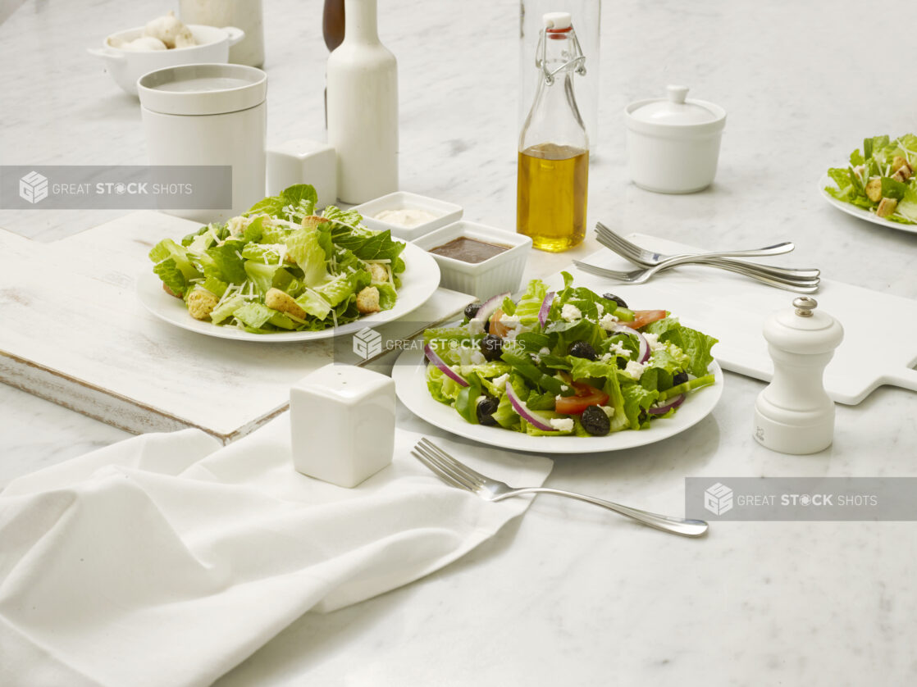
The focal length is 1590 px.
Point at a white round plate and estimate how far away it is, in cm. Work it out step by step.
Pixel: (523, 443)
Edge pixels: (400, 398), (700, 420)
Apparent size = sqrt((700 - 400)**2 + (420 - 398)**2) = 301 px
Physical size ~ 19.9 cm
Distance from the camera = focal length * physical size / apparent size = 1590 * 19.9 / 301 = 105.1 cm
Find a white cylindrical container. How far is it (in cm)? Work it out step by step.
Pixel: (209, 126)
Edge pixels: (174, 68), (253, 203)
Apparent size = sqrt((253 - 174)**2 + (203 - 68)**2) = 156 px
Physical size ~ 13.7 cm
Distance from the camera = focal length * physical size / apparent size = 1590 * 13.7 / 156 = 139.6 cm
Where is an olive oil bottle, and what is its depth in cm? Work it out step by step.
Pixel: (554, 146)
Edge pixels: (549, 250), (558, 12)
Apparent size = sqrt((558 - 549)**2 + (250 - 12)**2) = 238 px
Physical size ~ 20.2 cm
Distance from the camera = focal length * physical size / apparent size = 1590 * 20.2 / 238 = 134.9 cm
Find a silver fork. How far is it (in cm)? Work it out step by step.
Pixel: (504, 490)
Edge pixels: (411, 452), (705, 531)
Apparent size = sqrt((705 - 411)**2 + (531 - 452)**2) = 304 px
Physical size ~ 19.4 cm
Distance from the camera = focal length * physical size / apparent size = 1590 * 19.4 / 304 = 101.5 cm
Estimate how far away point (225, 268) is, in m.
1.16
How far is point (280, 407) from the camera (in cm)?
108.2
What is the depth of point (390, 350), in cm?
116.9
